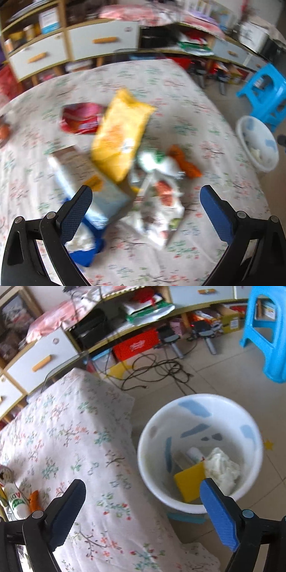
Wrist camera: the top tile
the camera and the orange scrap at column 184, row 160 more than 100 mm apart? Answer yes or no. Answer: yes
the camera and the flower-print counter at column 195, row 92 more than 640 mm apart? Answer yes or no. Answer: no
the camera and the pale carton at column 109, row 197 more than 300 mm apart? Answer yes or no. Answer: no
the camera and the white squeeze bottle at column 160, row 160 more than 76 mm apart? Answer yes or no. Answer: yes
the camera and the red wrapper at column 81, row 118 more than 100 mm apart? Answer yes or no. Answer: yes
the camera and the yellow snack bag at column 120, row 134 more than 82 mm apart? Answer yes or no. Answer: yes
